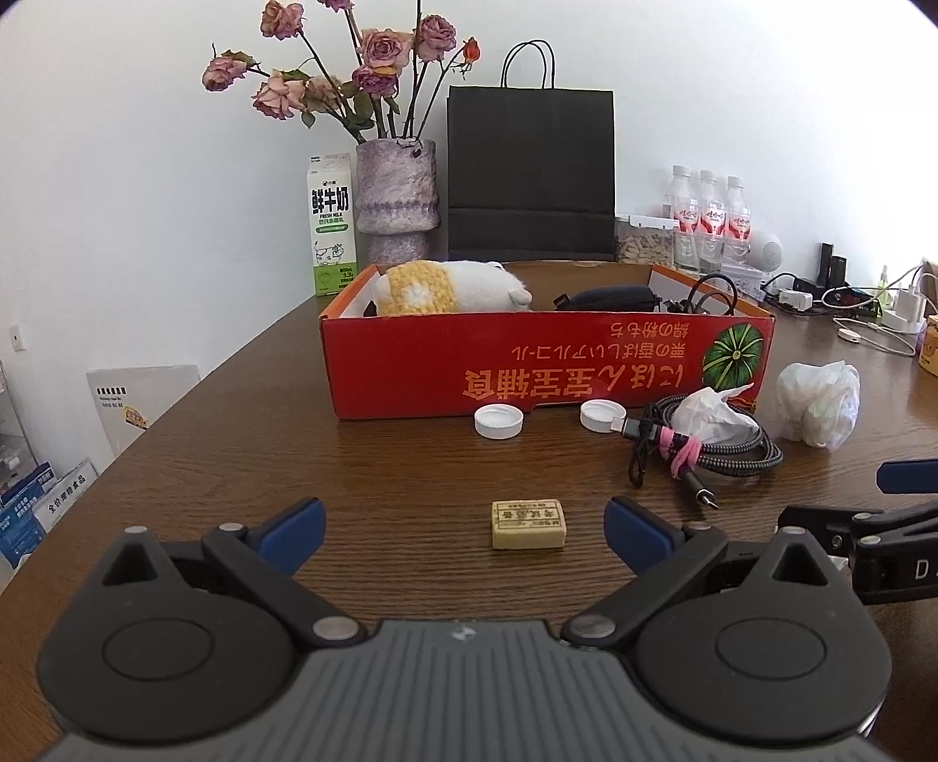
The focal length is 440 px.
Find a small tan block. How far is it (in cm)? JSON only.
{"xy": [528, 523], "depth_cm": 18.0}
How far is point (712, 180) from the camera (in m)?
0.641
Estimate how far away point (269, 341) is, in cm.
46.6
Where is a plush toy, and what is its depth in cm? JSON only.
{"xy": [451, 288], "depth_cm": 32.3}
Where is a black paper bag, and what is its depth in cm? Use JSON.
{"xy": [530, 173], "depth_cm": 59.1}
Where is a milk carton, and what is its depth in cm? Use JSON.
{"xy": [332, 226], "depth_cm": 63.8}
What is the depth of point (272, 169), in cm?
67.9
